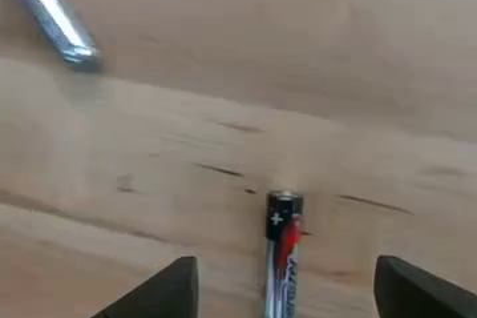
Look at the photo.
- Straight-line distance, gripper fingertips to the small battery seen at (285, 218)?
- I'd put it at 2.5 cm.
